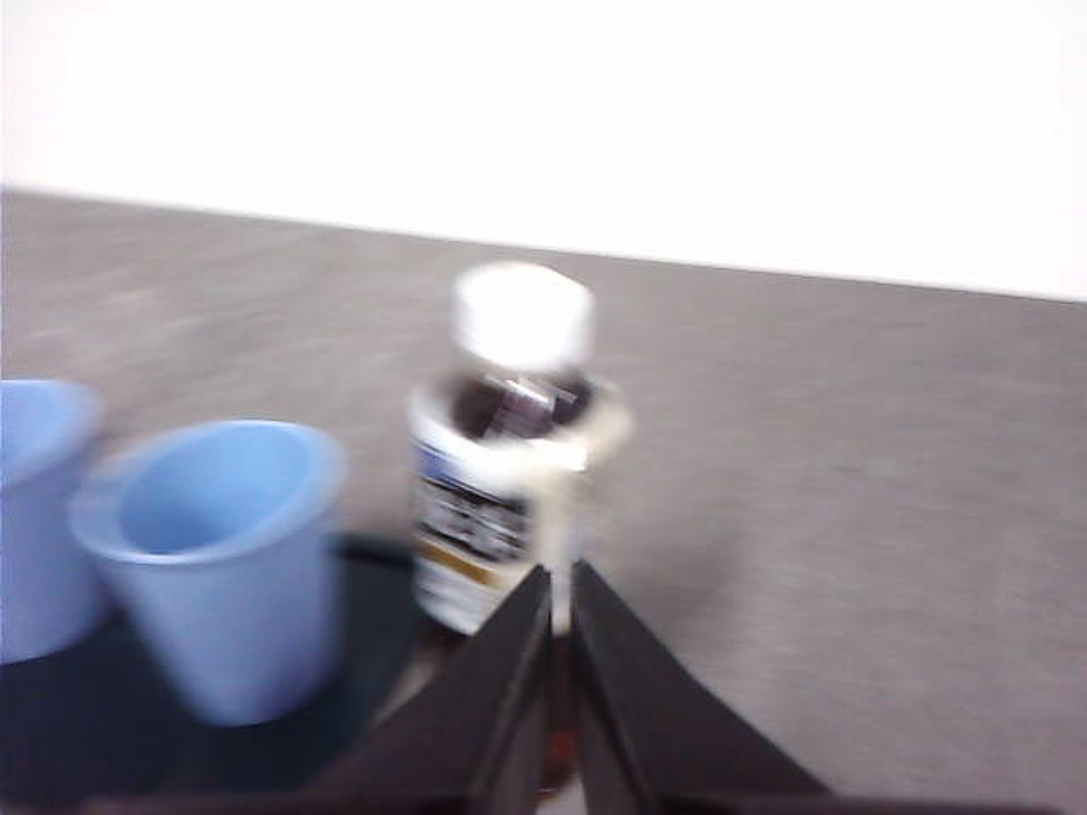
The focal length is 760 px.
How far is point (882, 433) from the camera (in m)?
0.50
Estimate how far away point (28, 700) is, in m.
0.33
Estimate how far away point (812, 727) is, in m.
0.33
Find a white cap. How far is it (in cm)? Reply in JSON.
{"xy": [522, 314], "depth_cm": 20.3}
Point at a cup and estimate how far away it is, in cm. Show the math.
Position in the image: (206, 527)
Opposite edges: (170, 434), (326, 676)
Span in pixels = √((326 − 170)² + (676 − 434)²) = 288 px
Real span ≈ 12.5 cm
Depth = focal length × real span ÷ span in pixels = 760 × 12.5 ÷ 288 = 33.0 cm
